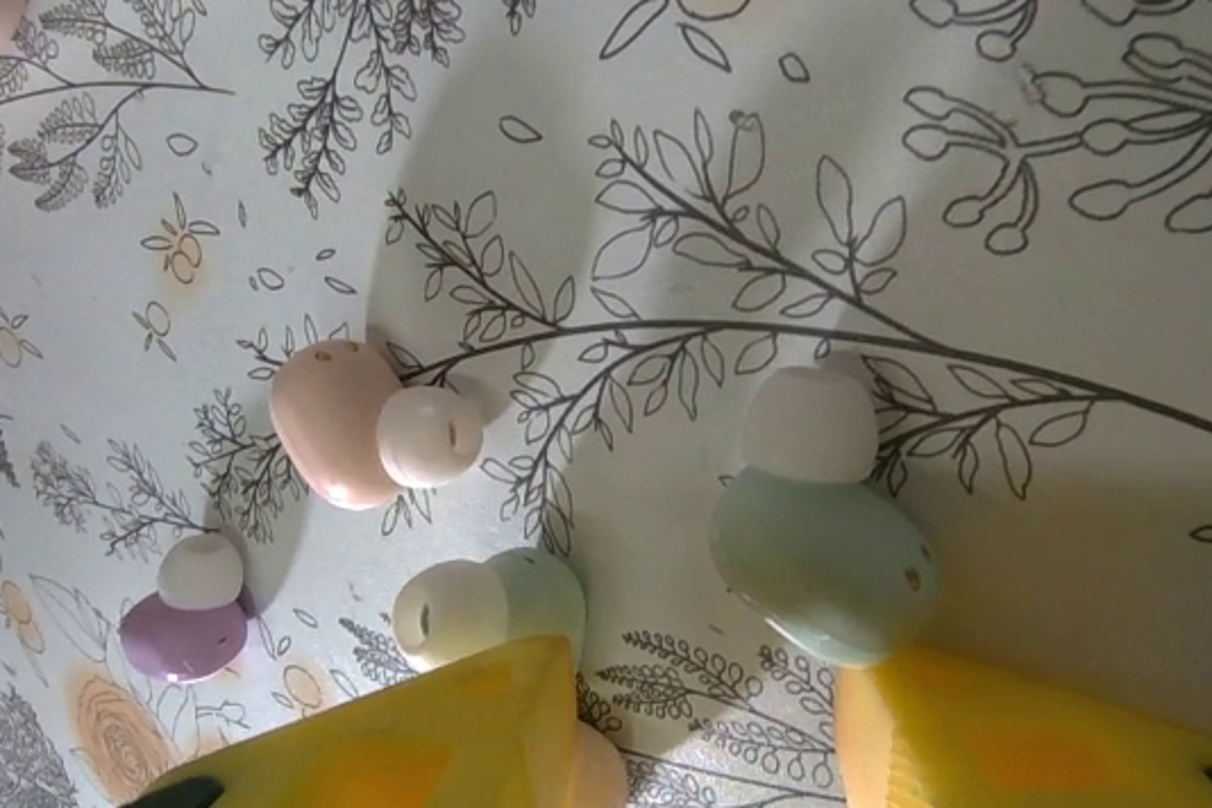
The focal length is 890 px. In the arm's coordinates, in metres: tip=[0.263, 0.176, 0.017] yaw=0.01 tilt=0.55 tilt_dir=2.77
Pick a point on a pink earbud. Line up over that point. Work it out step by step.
Pink earbud: pixel (334, 421)
Going straight down, the gripper lands at: (740, 644)
Offset right in the picture ≈ -0.046 m
Offset up in the picture ≈ 0.022 m
Picture right, in the arm's axes = (cos(yaw), sin(yaw)) = (cos(0.01), sin(0.01)) = (1.000, 0.010)
Picture up, in the arm's axes = (-sin(yaw), cos(yaw)) = (-0.010, 1.000)
Move = offset right × picture right + offset up × picture up = -0.046 × (1.000, 0.010) + 0.022 × (-0.010, 1.000) = (-0.046, 0.022) m
Goal = tip + move = (0.263, 0.176) + (-0.046, 0.022) = (0.217, 0.198) m
Length of the move = √((-0.046)² + 0.022²) = 0.051 m
Lined up before the move (within 0.02 m)? 0.051 ≥ 0.02, so no
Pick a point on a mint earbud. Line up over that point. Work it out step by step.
Mint earbud: pixel (818, 564)
Going straight down, the gripper lands at: (740, 644)
Offset right in the picture ≈ 0.013 m
Offset up in the picture ≈ 0.019 m
Picture right, in the arm's axes = (cos(yaw), sin(yaw)) = (cos(0.01), sin(0.01)) = (1.000, 0.010)
Picture up, in the arm's axes = (-sin(yaw), cos(yaw)) = (-0.010, 1.000)
Move = offset right × picture right + offset up × picture up = 0.013 × (1.000, 0.010) + 0.019 × (-0.010, 1.000) = (0.013, 0.019) m
Goal = tip + move = (0.263, 0.176) + (0.013, 0.019) = (0.276, 0.195) m
Length of the move = √(0.013² + 0.019²) = 0.023 m
Lined up before the move (within 0.02 m)? 0.023 ≥ 0.02, so no
